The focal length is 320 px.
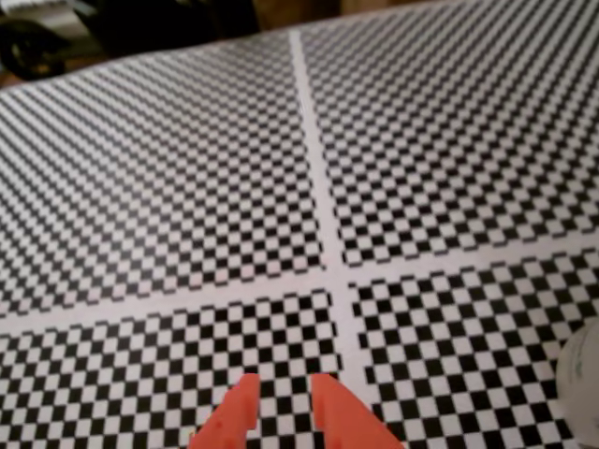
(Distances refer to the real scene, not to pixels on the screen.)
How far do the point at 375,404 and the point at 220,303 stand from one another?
0.083m

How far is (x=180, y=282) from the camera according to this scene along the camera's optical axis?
16.7 centimetres

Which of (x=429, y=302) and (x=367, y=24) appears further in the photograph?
(x=367, y=24)

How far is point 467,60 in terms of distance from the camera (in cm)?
20.8

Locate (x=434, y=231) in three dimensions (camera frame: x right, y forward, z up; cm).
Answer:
(6.8, 16.2, -0.1)

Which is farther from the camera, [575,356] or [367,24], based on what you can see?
[367,24]

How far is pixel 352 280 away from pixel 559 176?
0.397ft

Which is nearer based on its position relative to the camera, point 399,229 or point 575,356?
point 575,356

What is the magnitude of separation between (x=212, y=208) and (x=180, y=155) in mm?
45

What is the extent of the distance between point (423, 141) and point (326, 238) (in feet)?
0.267

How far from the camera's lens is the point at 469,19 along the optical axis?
22.4cm

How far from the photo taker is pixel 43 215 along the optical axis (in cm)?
19.3

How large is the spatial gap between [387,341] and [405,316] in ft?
0.047

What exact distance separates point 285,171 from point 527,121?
140mm

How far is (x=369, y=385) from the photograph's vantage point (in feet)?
0.450

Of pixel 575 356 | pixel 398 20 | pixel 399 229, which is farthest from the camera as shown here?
pixel 398 20

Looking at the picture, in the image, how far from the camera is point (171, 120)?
0.214 metres

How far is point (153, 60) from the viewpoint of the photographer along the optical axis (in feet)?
0.787

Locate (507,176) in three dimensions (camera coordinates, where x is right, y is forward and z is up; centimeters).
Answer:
(11.0, 17.1, 2.8)

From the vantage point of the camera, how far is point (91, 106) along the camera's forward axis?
0.227m

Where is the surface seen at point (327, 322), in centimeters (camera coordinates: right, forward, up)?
(1.4, 15.0, -4.3)

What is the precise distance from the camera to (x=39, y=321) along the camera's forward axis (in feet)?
0.541

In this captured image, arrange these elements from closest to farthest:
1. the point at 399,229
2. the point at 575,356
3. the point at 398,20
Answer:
1. the point at 575,356
2. the point at 399,229
3. the point at 398,20
